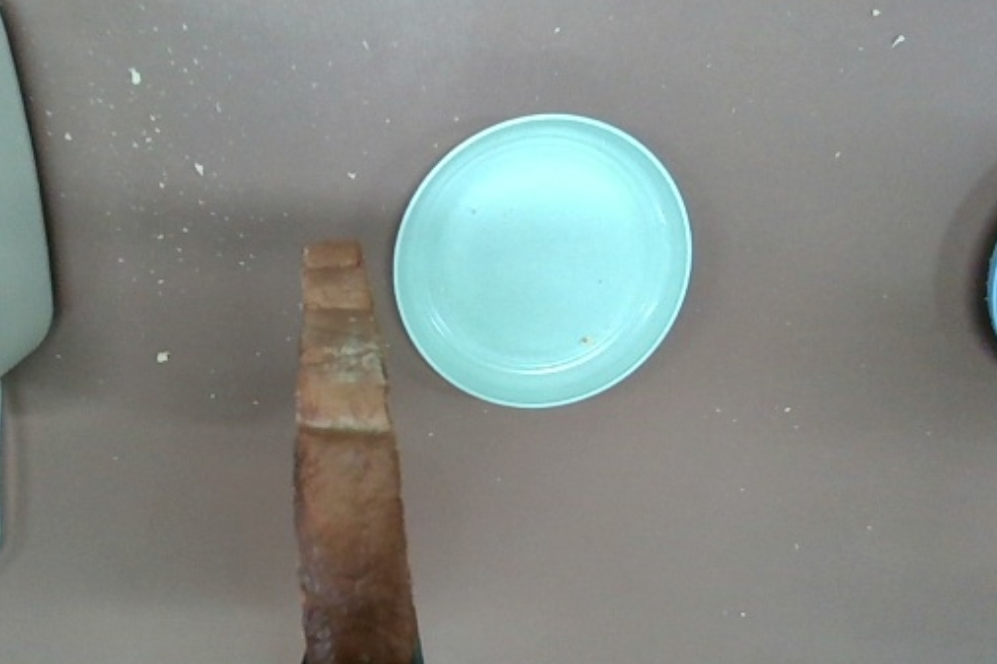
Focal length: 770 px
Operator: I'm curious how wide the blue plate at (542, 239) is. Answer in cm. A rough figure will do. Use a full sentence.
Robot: The width of the blue plate at (542, 239) is 20 cm.
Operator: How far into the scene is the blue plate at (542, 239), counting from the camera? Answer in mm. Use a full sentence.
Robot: The camera sees the blue plate at (542, 239) at a depth of 514 mm.
